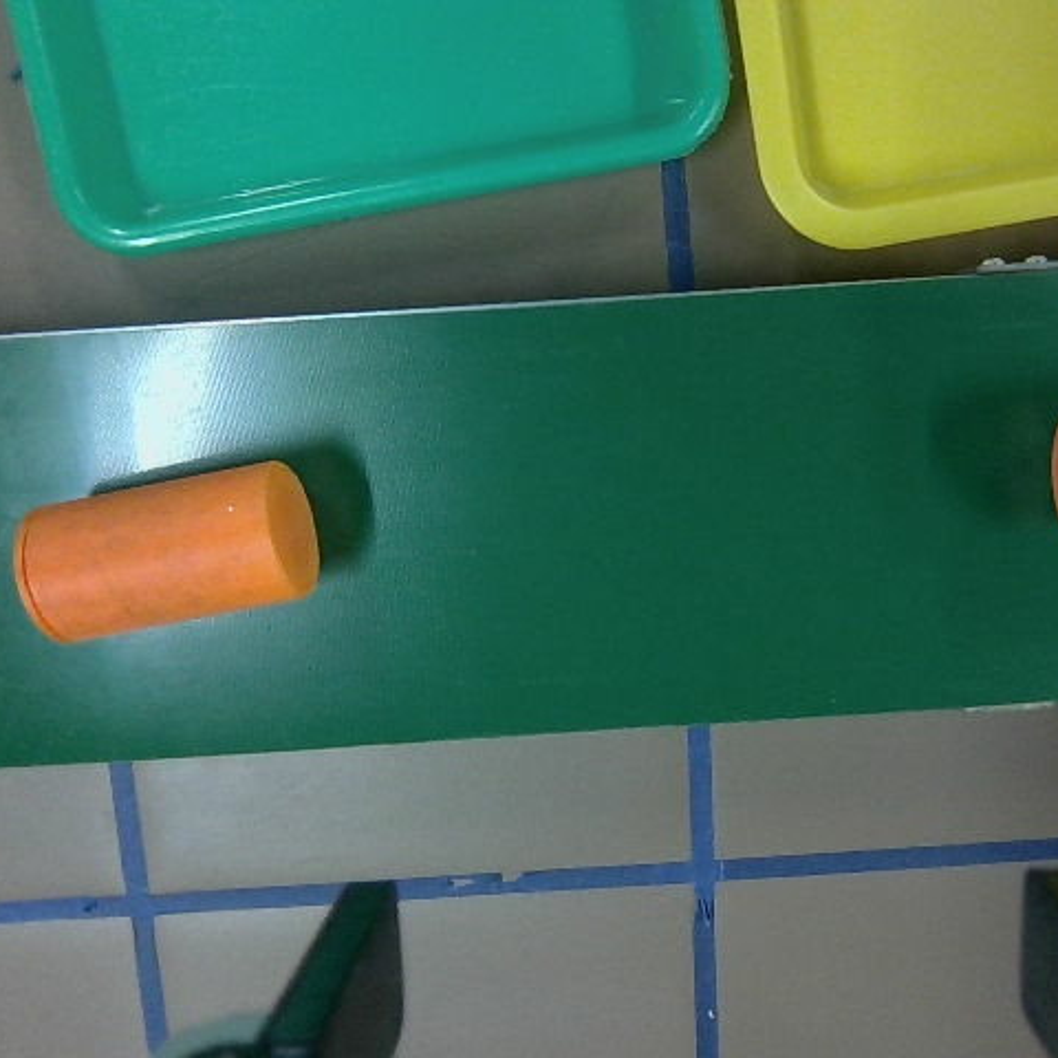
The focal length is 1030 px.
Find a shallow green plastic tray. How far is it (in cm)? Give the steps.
Position in the image: (195, 120)
Edges: (38, 125), (715, 125)
Apparent span = 715 − 38 = 677 px
Real span ≈ 24.6 cm
Depth = focal length × real span ÷ apparent span = 1030 × 24.6 ÷ 677 = 37.4 cm
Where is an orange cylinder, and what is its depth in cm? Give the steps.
Position in the image: (206, 545)
Edges: (152, 486), (178, 620)
Apparent span = √((178 − 152)² + (620 − 486)²) = 136 px
Real span ≈ 4.4 cm
Depth = focal length × real span ÷ apparent span = 1030 × 4.4 ÷ 136 = 33.3 cm
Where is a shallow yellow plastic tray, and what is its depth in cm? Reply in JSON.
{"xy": [915, 120], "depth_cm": 39.8}
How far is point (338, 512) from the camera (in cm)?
35.3
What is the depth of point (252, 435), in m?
0.35
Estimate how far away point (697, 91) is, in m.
0.38
